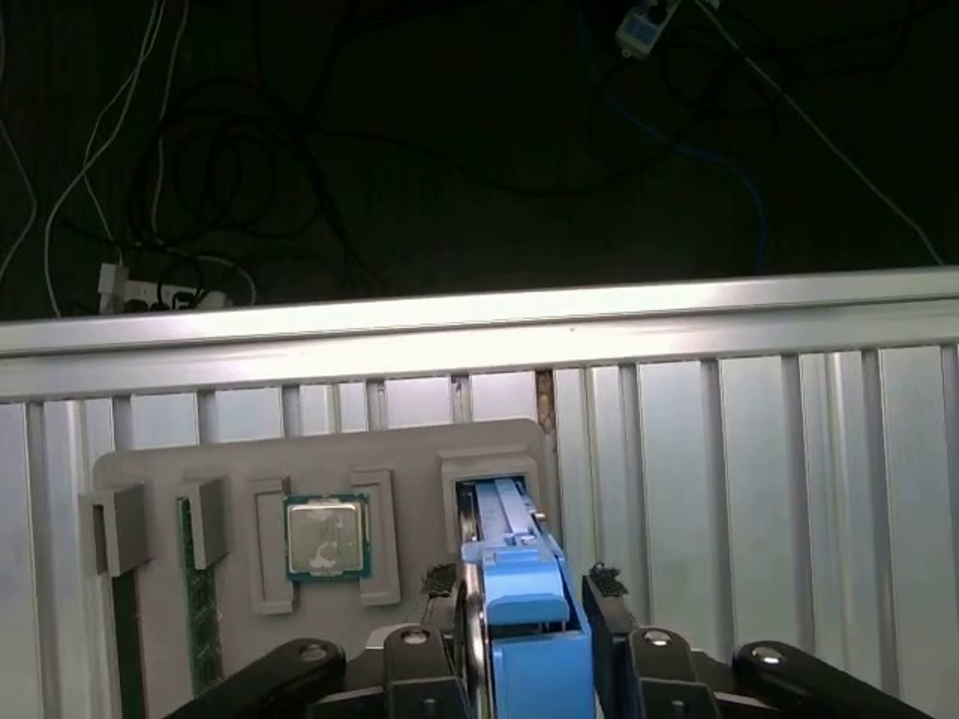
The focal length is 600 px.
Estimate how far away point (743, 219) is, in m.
1.123
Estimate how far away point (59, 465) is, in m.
0.273
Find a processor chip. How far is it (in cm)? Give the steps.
Pixel: (327, 542)
Opposite edges: (325, 496), (329, 578)
Apparent size = sqrt((329 - 325)**2 + (578 - 496)**2) = 82 px
Physical size ~ 3.6 cm
Depth = focal length * physical size / apparent size = 600 * 3.6 / 82 = 26.3 cm
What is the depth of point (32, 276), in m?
1.092
